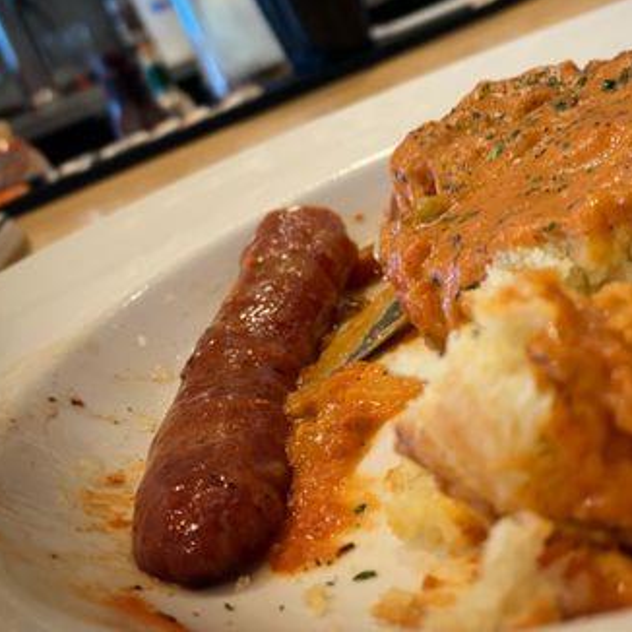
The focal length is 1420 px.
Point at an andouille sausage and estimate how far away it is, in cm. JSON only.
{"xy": [239, 406], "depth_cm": 28.7}
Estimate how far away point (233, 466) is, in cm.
26.8
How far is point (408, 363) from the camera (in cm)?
31.7
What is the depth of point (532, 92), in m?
0.32
